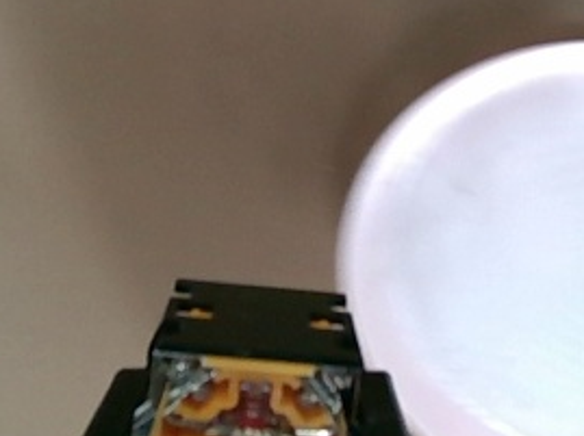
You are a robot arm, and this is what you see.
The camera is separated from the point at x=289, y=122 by 331 millimetres.
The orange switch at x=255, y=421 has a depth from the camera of 136 millimetres.
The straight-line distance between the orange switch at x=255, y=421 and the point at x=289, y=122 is 207 millimetres.
